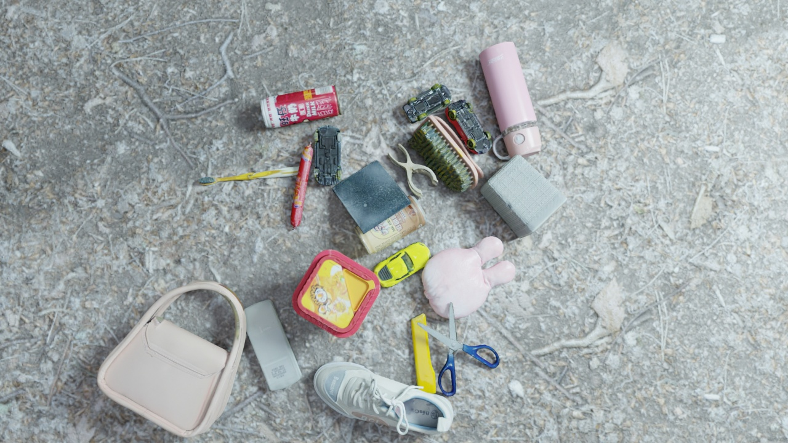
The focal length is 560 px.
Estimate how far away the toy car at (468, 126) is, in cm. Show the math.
Edge pixels: (453, 103), (485, 152)
Physical size ~ 10.6 cm
Size in pixels = sqrt((485 - 453)**2 + (152 - 103)**2) = 59 px
Distance from the camera = focal length * physical size / size in pixels = 560 * 10.6 / 59 = 100.6 cm
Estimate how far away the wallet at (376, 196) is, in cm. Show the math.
Edge pixels: (347, 211), (394, 180)
Physical size ~ 9.5 cm
Size in pixels = sqrt((394 - 347)**2 + (211 - 180)**2) = 56 px
Distance from the camera = focal length * physical size / size in pixels = 560 * 9.5 / 56 = 95.0 cm
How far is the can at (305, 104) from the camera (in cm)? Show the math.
Edge pixels: (261, 114), (337, 100)
Physical size ~ 13.4 cm
Size in pixels = sqrt((337 - 261)**2 + (114 - 100)**2) = 77 px
Distance from the camera = focal length * physical size / size in pixels = 560 * 13.4 / 77 = 97.5 cm
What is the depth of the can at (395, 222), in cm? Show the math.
Edge pixels: (362, 243), (421, 208)
Physical size ~ 11.9 cm
Size in pixels = sqrt((421 - 362)**2 + (243 - 208)**2) = 69 px
Distance from the camera = focal length * physical size / size in pixels = 560 * 11.9 / 69 = 96.6 cm
